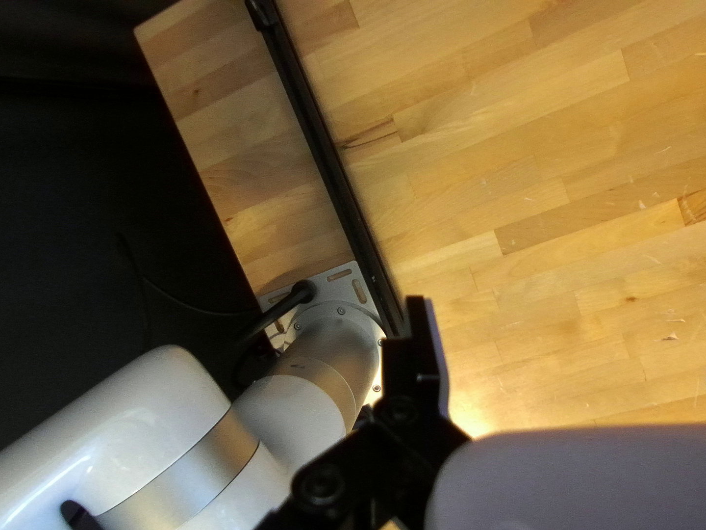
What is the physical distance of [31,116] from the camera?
2.621 ft

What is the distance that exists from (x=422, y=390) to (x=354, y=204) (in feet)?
1.39

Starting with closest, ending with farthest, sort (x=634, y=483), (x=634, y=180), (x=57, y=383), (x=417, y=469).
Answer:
1. (x=634, y=483)
2. (x=417, y=469)
3. (x=634, y=180)
4. (x=57, y=383)

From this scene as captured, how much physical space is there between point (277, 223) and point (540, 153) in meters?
0.28

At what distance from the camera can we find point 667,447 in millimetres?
76

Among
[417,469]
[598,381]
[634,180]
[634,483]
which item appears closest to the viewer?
[634,483]

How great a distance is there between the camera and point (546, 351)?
1.726ft

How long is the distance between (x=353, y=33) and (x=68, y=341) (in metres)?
0.58

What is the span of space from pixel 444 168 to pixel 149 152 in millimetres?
677

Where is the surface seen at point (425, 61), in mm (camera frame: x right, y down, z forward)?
(68, -190, 489)

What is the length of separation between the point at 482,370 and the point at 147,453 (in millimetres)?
365

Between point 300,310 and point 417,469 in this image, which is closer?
point 417,469

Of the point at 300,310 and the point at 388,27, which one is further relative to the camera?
the point at 300,310

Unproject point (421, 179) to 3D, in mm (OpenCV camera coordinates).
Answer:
(68, -85, 516)

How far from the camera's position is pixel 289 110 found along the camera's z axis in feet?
1.75

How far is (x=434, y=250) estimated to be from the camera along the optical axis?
53.0cm

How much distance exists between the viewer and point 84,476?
286mm

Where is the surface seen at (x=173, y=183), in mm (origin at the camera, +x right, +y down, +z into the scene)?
(-345, -156, 1013)

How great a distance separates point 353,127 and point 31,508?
15.80 inches

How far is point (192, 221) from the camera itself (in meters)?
1.02

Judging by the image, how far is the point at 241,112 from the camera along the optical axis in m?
0.55

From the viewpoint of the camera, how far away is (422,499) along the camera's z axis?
0.11 metres

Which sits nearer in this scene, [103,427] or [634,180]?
[103,427]
